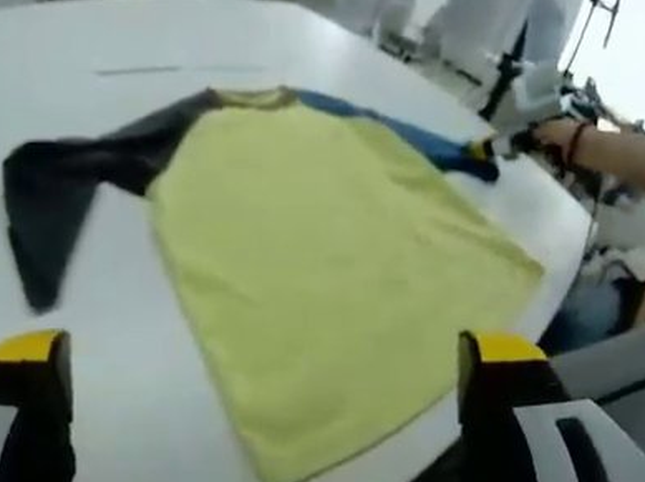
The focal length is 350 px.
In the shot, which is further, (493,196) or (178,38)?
(178,38)

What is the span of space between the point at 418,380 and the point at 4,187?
365mm

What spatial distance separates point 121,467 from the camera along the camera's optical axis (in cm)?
14.4

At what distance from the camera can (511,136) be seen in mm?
440

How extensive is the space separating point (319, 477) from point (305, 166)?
11.75 inches

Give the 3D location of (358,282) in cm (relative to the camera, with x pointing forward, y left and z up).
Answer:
(29.2, -3.1, -3.5)

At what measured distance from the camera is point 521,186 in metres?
0.54

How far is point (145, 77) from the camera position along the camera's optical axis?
421mm

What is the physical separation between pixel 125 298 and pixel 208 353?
70mm

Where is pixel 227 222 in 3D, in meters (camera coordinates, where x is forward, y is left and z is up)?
(0.288, 0.079, 0.015)

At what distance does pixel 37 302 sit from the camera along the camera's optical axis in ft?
0.60

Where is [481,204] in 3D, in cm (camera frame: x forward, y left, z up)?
(45.0, -22.1, 4.2)

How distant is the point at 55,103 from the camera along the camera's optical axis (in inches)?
12.64

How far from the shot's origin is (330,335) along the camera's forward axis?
250 mm

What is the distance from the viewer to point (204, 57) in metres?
0.52

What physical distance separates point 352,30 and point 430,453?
9.176 ft

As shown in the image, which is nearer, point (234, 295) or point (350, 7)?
point (234, 295)

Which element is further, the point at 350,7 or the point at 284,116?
the point at 350,7

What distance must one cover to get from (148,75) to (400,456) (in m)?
0.54

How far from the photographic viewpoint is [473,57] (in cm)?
407.0

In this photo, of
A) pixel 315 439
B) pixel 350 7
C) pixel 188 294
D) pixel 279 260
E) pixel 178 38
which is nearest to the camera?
pixel 315 439

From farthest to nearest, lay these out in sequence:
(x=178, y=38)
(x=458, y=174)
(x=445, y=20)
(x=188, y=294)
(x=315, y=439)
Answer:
1. (x=445, y=20)
2. (x=178, y=38)
3. (x=458, y=174)
4. (x=188, y=294)
5. (x=315, y=439)

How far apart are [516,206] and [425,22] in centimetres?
440.4
